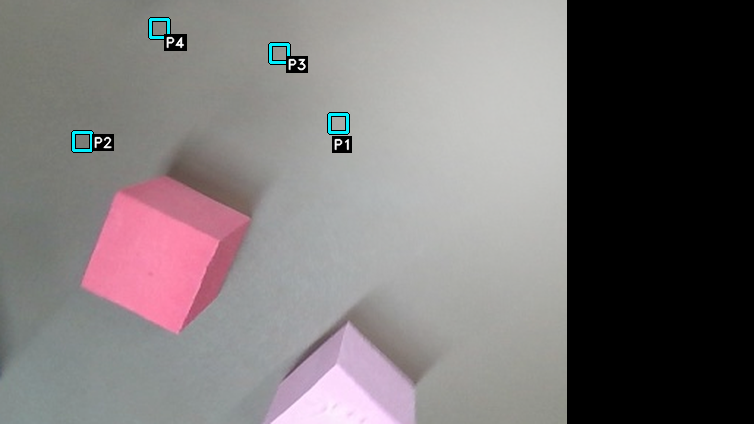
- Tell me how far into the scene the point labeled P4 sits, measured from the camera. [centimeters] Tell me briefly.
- 34.7 centimeters from the camera.
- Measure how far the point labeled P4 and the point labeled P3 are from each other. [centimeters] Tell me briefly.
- Roughly 7.6 centimeters.
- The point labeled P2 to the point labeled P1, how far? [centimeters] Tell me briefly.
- approx 16.5 centimeters
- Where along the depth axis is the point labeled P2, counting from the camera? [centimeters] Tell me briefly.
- 37.3 centimeters or so.
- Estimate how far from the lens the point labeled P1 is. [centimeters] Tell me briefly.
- 33.6 centimeters, roughly.
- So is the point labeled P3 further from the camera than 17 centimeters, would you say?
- Yes.
